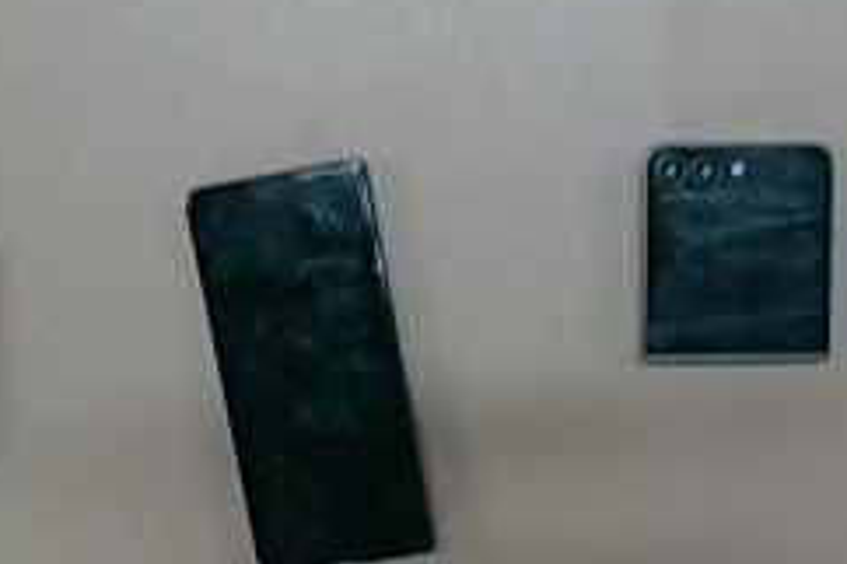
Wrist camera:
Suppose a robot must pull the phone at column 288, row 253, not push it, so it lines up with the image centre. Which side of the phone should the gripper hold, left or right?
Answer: right
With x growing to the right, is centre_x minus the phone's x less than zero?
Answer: no
